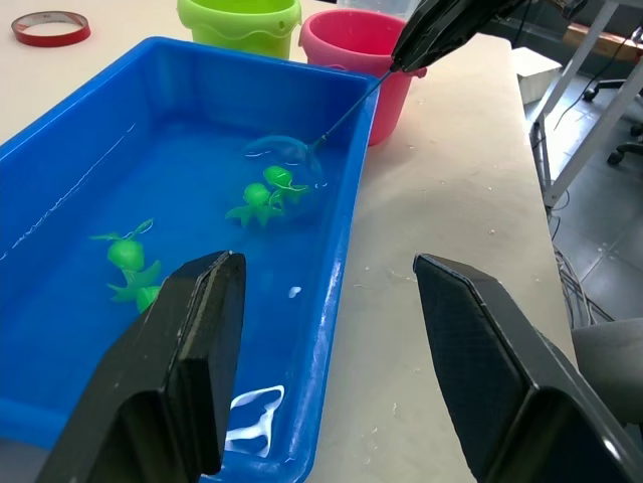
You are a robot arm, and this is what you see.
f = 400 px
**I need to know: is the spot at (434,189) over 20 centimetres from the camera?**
yes

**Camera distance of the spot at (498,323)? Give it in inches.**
roughly 2.5 inches

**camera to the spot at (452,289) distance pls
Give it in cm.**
roughly 7.6 centimetres

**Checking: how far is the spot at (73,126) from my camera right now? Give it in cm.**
roughly 22.1 centimetres

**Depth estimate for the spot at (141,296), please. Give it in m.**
roughly 0.190 metres

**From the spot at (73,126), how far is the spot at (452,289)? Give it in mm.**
roughly 232 millimetres

